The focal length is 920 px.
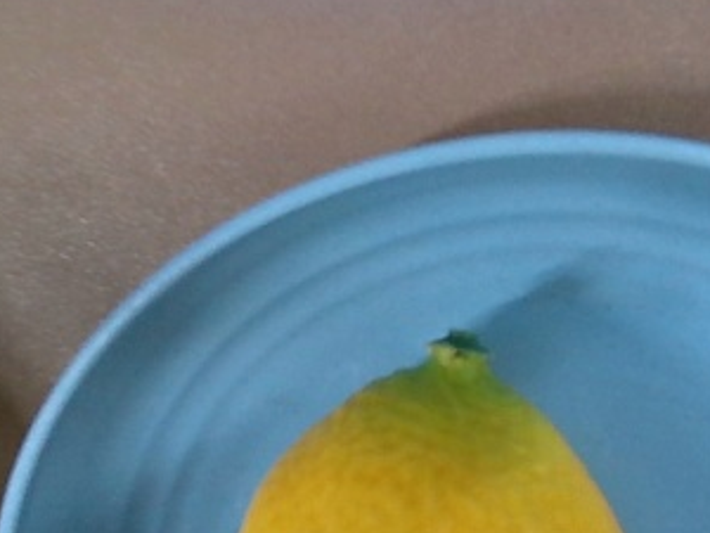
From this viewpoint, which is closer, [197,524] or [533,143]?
[533,143]

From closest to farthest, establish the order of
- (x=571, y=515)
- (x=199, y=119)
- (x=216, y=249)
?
(x=571, y=515) → (x=216, y=249) → (x=199, y=119)

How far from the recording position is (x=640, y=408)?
0.14 meters

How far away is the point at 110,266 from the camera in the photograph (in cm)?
16.8

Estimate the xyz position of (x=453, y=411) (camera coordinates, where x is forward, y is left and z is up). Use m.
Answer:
(0.120, -0.013, -0.019)

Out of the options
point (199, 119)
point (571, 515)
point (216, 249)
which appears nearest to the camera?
point (571, 515)

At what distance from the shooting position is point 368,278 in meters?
0.14

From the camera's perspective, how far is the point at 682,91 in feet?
0.46

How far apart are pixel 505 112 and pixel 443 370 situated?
0.04 m

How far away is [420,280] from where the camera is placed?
0.14 meters

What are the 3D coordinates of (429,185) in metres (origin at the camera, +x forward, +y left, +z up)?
(0.131, -0.011, 0.011)

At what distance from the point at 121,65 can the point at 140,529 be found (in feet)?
0.26

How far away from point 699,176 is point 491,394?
4.0 cm

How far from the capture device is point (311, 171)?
155 millimetres

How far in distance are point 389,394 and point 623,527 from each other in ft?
0.17

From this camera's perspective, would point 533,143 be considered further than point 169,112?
No

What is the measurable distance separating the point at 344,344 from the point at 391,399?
2.5cm

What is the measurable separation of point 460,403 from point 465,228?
0.03m

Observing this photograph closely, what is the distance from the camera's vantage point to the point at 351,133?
153 mm

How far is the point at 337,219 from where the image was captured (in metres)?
0.14

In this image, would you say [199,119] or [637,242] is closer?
[637,242]

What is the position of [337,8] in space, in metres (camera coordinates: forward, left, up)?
(0.149, 0.002, 0.039)

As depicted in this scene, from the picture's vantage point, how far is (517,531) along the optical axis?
10.9 centimetres
